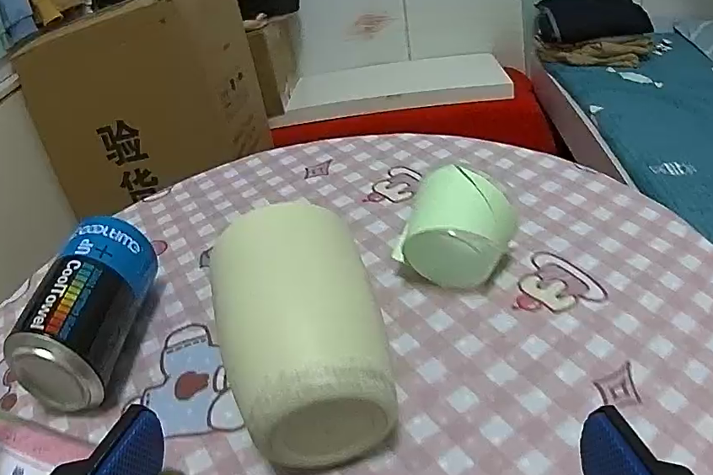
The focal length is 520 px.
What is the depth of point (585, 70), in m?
1.245
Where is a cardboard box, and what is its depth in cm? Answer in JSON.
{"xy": [149, 96], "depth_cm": 93.2}
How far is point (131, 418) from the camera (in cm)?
10.0
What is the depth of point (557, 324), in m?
0.262
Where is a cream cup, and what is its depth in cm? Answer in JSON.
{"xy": [301, 323], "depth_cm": 19.8}
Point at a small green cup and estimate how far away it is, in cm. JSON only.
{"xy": [457, 227], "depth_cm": 26.5}
